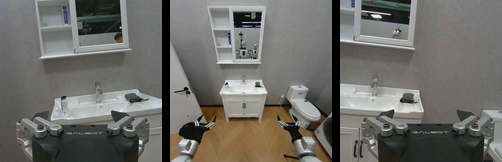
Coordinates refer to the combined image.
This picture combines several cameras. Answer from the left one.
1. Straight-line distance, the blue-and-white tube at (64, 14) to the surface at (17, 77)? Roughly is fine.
It's about 0.66 m.
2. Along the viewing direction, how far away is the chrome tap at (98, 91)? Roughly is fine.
About 1.14 m.
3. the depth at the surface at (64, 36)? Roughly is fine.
I'd say 1.13 m.
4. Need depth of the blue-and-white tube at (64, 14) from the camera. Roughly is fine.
About 1.09 m from the camera.
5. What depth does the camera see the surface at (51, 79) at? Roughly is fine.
I'd estimate 1.16 m.
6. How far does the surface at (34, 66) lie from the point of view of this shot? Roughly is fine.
1.13 m from the camera.
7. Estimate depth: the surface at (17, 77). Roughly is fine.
Maybe 1.12 m.
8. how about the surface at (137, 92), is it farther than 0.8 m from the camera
Yes.
